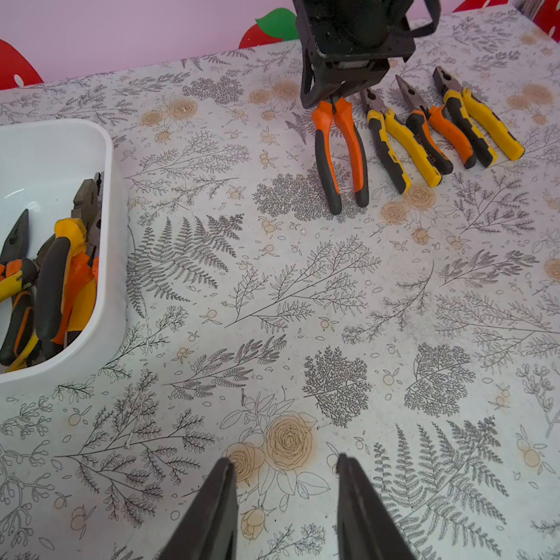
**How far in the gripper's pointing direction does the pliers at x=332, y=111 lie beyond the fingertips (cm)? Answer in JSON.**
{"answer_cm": 28.5}

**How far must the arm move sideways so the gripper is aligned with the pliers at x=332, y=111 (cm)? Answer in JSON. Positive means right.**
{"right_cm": 3.6}

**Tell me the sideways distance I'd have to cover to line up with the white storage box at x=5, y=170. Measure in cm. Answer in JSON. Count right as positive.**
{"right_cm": -28.8}

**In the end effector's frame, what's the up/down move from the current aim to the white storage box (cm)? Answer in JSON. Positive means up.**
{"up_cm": 4.8}

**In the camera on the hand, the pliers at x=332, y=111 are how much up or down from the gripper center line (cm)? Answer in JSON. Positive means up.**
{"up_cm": 9.6}

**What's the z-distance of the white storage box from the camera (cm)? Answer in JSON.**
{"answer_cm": 31.2}

